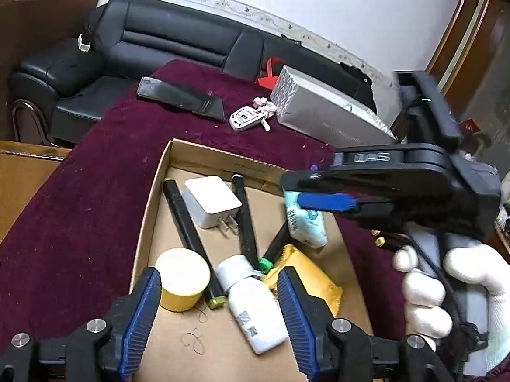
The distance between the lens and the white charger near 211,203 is 0.250 metres.
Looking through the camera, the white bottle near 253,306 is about 0.179 metres away.
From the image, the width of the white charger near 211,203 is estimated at 0.047 metres.
